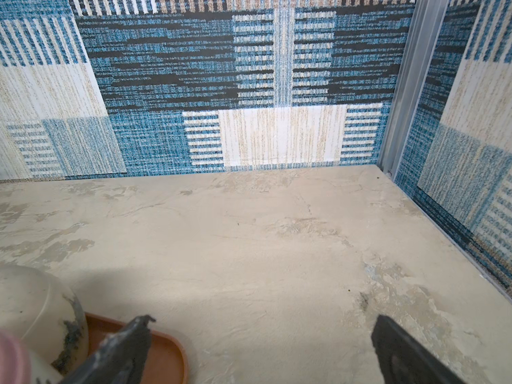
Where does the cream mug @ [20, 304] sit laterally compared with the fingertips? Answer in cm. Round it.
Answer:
Approximately 16 cm to the left.
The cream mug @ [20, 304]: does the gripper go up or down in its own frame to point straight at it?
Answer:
You'd move down.
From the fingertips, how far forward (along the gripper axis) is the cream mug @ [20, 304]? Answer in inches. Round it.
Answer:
The cream mug @ [20, 304]: 2 in.
